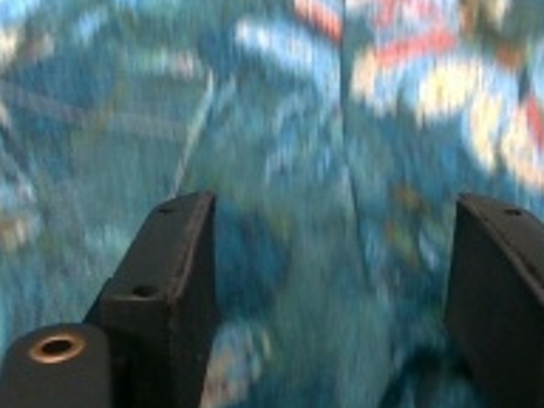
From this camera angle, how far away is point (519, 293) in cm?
7.6

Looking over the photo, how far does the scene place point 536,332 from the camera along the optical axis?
7.2 centimetres

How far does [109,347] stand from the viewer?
69 millimetres

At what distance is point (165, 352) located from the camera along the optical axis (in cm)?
7.2

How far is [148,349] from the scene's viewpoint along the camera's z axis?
2.85 inches

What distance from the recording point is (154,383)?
0.239 feet
